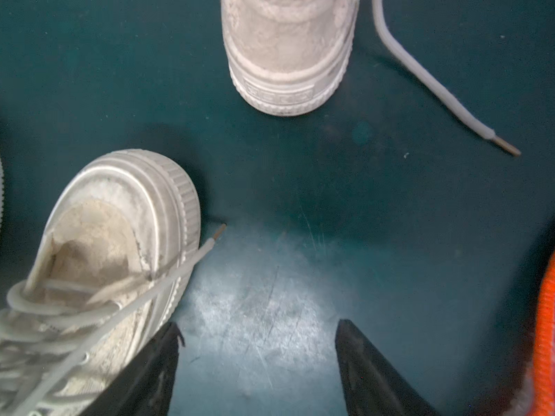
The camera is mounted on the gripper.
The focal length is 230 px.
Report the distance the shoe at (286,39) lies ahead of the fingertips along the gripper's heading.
0.066 m.
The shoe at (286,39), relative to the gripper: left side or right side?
Right.
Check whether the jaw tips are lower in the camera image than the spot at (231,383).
No.
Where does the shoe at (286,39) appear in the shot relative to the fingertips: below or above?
Above.
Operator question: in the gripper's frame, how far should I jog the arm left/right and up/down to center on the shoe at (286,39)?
Right: 0.017 m and up: 0.104 m.
